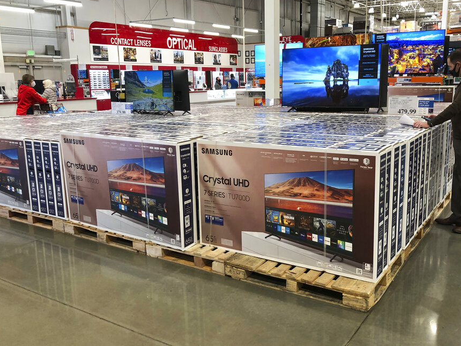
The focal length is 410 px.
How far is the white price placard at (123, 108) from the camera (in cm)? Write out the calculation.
Endpoints: (111, 108), (133, 108)
Actual span ≈ 35.5 cm
Span in pixels = 133 - 111 = 22 px
Depth = focal length · actual span / span in pixels = 410 · 35.5 / 22 = 661.6 cm
